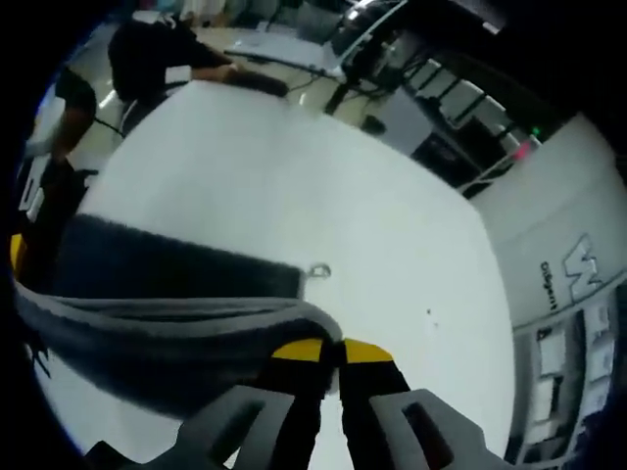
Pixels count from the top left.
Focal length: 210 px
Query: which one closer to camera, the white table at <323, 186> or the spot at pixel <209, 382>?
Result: The spot at pixel <209, 382>.
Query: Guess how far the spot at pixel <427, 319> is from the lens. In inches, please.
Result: 12.2 inches.
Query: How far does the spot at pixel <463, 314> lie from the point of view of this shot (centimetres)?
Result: 37.3 centimetres.
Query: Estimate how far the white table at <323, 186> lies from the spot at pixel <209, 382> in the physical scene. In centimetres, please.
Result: 31.5 centimetres.
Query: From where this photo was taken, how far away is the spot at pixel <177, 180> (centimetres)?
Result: 21.8 centimetres.
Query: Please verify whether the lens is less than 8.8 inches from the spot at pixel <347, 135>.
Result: No.
